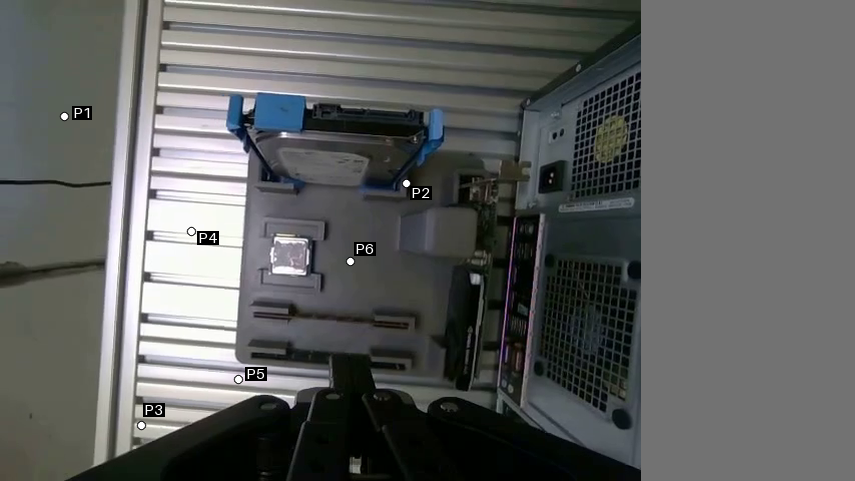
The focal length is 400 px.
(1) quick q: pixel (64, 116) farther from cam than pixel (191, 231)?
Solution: yep
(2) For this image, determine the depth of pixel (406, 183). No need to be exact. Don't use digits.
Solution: thirteen inches
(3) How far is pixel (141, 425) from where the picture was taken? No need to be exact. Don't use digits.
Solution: fifteen inches
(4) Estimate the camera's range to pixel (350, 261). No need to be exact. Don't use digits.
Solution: fourteen inches
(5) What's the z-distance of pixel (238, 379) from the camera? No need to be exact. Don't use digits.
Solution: fifteen inches
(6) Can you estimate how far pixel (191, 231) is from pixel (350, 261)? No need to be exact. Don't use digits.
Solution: six inches
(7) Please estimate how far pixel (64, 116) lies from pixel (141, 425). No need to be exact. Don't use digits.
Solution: forty-four inches
